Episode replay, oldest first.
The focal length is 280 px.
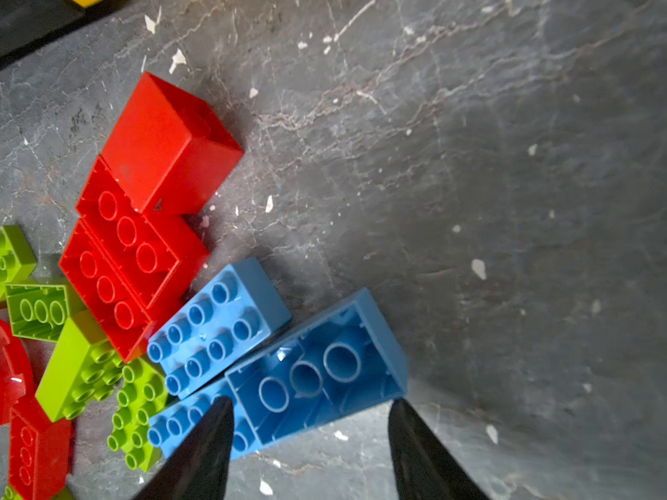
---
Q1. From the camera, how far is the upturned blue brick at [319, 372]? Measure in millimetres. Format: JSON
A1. {"result_mm": 98}

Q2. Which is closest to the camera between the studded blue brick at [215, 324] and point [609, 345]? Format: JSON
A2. {"result": "point [609, 345]"}

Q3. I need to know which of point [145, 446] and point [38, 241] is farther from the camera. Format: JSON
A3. {"result": "point [38, 241]"}

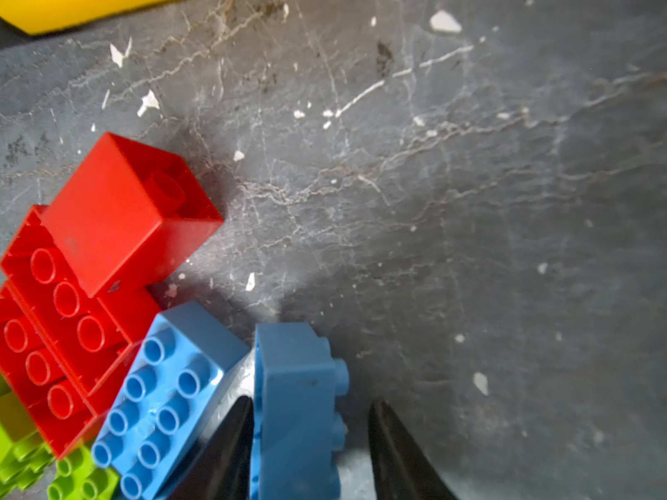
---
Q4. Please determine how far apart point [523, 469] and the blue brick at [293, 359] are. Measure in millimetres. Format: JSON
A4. {"result_mm": 81}

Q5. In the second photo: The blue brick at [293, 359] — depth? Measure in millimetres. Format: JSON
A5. {"result_mm": 79}

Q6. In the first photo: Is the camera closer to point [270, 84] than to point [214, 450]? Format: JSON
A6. {"result": false}

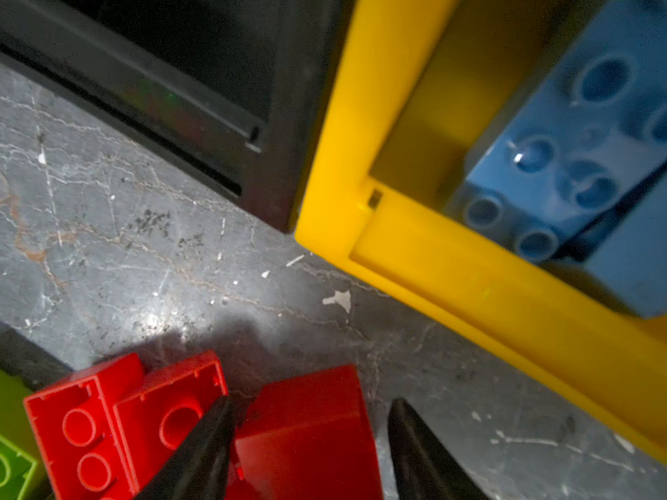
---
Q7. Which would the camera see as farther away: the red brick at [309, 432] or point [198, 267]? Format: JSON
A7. {"result": "point [198, 267]"}

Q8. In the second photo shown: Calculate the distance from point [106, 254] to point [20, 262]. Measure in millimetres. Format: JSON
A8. {"result_mm": 62}

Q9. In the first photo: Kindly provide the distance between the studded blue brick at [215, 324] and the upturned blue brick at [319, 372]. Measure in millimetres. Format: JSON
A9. {"result_mm": 51}

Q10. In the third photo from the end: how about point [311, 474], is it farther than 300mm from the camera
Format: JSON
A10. {"result": false}

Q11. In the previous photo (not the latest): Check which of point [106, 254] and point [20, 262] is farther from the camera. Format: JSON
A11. {"result": "point [20, 262]"}

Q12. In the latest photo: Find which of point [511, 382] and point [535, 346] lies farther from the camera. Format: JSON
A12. {"result": "point [511, 382]"}

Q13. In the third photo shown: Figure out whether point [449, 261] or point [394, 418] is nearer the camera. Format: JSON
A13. {"result": "point [449, 261]"}

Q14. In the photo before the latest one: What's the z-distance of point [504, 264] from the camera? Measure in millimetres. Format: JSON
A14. {"result_mm": 90}

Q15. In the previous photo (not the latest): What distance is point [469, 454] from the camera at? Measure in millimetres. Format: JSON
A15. {"result_mm": 96}

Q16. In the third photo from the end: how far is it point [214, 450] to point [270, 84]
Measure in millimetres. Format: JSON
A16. {"result_mm": 123}

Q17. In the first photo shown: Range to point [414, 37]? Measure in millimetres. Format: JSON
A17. {"result_mm": 99}

